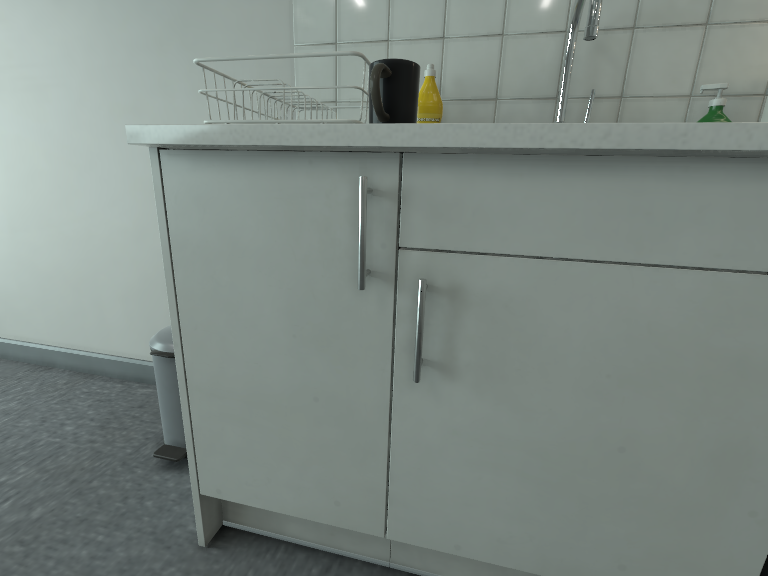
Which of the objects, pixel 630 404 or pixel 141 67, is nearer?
pixel 630 404

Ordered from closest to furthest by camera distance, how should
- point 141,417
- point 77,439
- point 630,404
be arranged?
point 630,404 → point 77,439 → point 141,417

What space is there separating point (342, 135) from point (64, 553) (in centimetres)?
110.3

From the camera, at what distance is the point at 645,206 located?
1.635ft

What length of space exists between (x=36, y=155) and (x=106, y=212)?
34.8 cm

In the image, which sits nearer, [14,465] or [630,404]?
[630,404]

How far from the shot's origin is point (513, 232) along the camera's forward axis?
0.544m

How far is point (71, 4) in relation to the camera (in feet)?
4.044

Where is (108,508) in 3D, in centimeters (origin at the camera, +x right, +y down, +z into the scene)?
(-71.3, 57.1, 96.9)

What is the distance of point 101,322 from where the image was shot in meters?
1.553

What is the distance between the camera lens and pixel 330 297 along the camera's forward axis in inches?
25.13

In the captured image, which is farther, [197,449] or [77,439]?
[77,439]

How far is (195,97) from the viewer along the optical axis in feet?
3.986

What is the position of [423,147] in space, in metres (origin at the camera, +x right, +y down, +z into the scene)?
(0.054, -0.191, 0.509)

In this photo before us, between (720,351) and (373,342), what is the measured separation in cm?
50.1

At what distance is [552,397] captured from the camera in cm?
59.3

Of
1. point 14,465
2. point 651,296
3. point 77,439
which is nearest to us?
point 651,296

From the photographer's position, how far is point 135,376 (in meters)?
1.567

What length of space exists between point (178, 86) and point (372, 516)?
1.369 m

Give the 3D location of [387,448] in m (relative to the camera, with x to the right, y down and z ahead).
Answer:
(0.006, 0.295, 0.689)

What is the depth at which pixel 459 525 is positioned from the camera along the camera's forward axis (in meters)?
0.695

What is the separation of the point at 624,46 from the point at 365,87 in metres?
0.666

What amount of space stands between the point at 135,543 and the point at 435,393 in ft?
2.714
